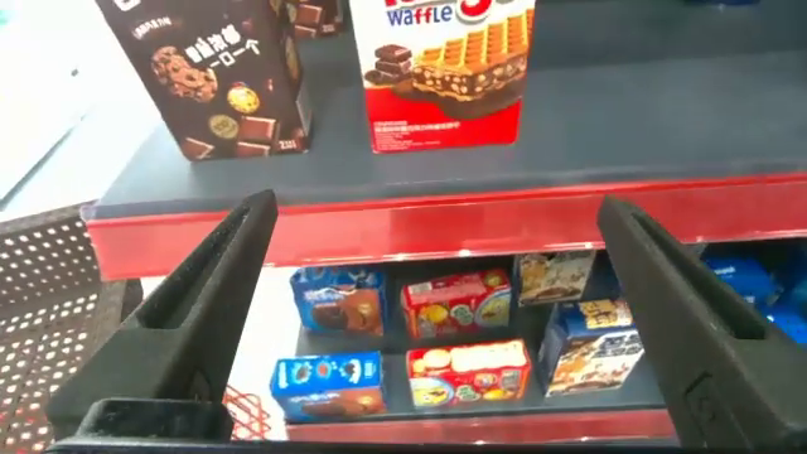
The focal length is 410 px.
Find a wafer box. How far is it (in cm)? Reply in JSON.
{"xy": [444, 69], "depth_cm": 22.8}
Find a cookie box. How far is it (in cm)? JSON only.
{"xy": [216, 76], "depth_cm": 24.0}
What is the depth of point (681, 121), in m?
0.277
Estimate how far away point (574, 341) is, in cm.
45.3
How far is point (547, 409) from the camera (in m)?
0.527
